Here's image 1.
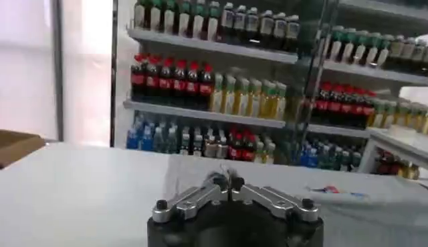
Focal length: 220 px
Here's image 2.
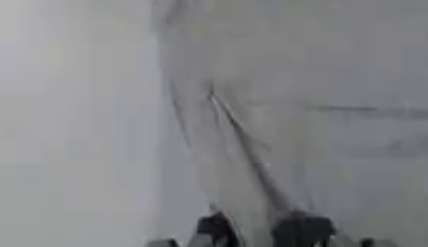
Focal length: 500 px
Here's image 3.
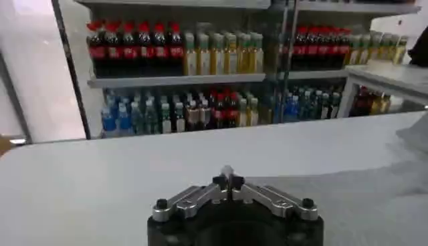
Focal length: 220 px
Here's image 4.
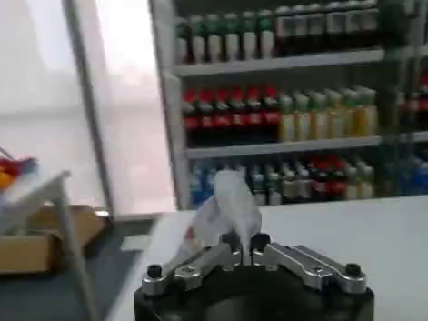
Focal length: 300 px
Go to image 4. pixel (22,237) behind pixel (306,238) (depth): 1.23 m
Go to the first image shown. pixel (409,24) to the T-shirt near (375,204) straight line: 1.59 m
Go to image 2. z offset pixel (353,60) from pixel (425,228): 0.14 m
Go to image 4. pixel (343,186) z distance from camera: 1.35 m
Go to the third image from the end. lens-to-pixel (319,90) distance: 0.32 m
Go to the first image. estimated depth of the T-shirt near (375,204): 0.39 m
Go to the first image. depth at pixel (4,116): 1.72 m
